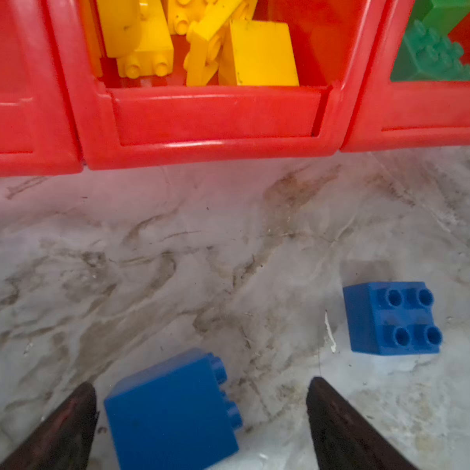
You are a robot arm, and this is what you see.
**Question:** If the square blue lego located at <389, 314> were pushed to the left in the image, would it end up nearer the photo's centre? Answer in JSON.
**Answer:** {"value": "yes"}

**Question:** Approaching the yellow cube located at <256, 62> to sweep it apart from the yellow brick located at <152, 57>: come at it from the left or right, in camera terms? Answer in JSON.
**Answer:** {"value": "left"}

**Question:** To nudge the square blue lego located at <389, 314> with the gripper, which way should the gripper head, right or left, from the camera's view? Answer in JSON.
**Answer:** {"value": "right"}

